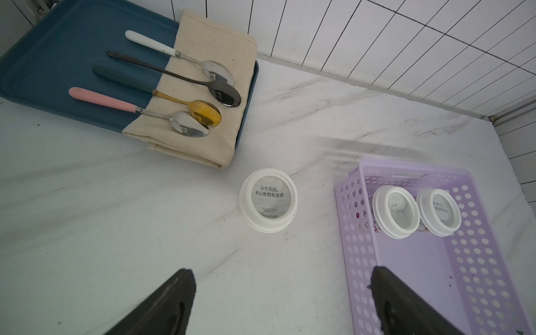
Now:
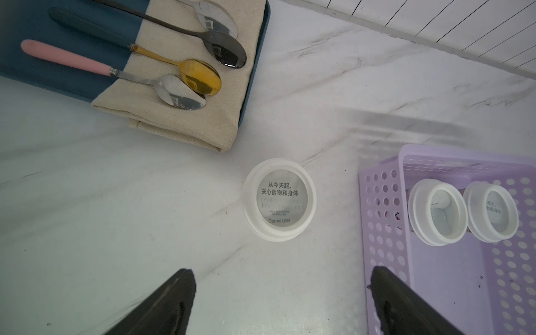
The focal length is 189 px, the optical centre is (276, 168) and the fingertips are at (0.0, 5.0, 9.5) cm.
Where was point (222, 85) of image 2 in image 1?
[222, 119]
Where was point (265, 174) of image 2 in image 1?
[258, 179]
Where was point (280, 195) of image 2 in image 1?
[270, 197]
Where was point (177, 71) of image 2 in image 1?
[187, 109]
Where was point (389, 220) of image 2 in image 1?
[359, 219]
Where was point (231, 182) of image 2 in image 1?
[229, 195]
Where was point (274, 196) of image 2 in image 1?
[265, 197]
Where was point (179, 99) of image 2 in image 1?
[187, 129]
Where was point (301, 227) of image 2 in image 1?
[287, 218]
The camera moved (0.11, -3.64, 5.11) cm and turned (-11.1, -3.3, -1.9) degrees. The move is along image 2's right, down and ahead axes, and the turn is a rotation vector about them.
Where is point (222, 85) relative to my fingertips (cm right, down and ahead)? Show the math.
Match in image 1: (222, 119)
Lens distortion: small
Without the rotation = (222, 119) rotated by (11.1, 3.3, 1.9) degrees = (232, 77)
Parallax in x = 232 - 222 = 10 px
Pixels from centre = 232 - 276 = -44 px
Depth = (focal length * move right - pixels from centre * move ahead) / parallax = (189 * 0.11 - (-44) * 5.11) / 10 = (20.79 - (-224.84)) / 10 = 245.63 / 10 = 24.6 cm
Right of the camera ≈ -7.0 cm
Down from the camera ≈ -10.1 cm
Offset = (right, down, depth) - fingertips = (-7.0, -10.1, 24.6) - (0.0, 5.0, 9.5) = (-7.0, -15.1, 15.1) cm
Between the fingers? no
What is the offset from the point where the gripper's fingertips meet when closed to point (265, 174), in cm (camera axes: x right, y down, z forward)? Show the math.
Match in image 1: (258, 179)
Lens distortion: small
Without the rotation = (258, 179) rotated by (11.1, 3.3, 1.9) degrees = (269, 142)
Parallax in y = 142 - 174 = -32 px
Pixels from centre = 142 - 168 = -26 px
Depth = (focal length * move down - pixels from centre * move ahead) / parallax = (189 * (-3.64) - (-26) * 5.11) / (-32) = (-687.96 - (-132.86)) / (-32) = -555.1 / (-32) = 17.3 cm
Right of the camera = (x - centre x) * depth / focal length = (265 - 276) * 17.3 / 189 = -1.0 cm
Down from the camera = (y - centre y) * depth / focal length = (174 - 168) * 17.3 / 189 = 0.5 cm
Offset = (right, down, depth) - fingertips = (-1.0, 0.5, 17.3) - (0.0, 5.0, 9.5) = (-1.0, -4.5, 7.8) cm
Between the fingers? no
